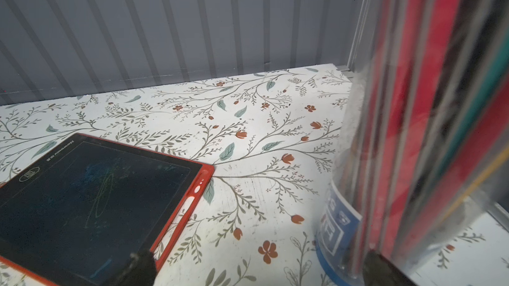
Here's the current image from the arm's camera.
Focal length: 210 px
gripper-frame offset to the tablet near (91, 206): Left by 6.7 inches, down by 2.3 inches, forward by 3.8 inches
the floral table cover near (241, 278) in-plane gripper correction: Left by 0.6 inches, down by 3.0 inches
